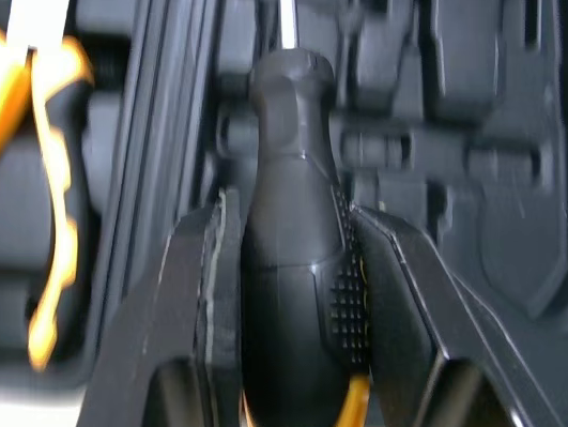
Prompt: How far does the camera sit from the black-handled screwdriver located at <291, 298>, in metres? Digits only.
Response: 0.073

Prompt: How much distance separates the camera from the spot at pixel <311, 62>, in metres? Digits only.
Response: 0.099

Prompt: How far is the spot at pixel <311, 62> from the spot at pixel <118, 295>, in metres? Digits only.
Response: 0.082

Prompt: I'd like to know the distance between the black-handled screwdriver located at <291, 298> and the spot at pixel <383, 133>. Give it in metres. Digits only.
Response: 0.084

